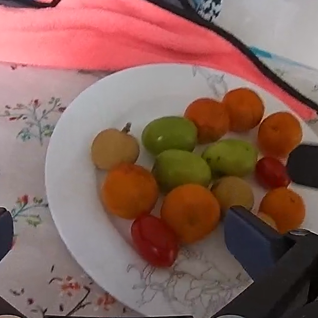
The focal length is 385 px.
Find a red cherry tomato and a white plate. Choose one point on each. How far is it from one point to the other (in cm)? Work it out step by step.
Red cherry tomato: at (154, 240), depth ~ 19.4 cm
White plate: at (78, 119), depth ~ 25.4 cm
Gap across the image ~ 7.8 cm
Depth gap = 25.4 - 19.4 = 6.0 cm
Straight-line distance = sqrt(gap across the image**2 + depth gap**2) = sqrt(7.8**2 + 6.0**2) = 9.8 cm
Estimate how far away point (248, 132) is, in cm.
27.7
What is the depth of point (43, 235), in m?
0.208
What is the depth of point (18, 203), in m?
0.219
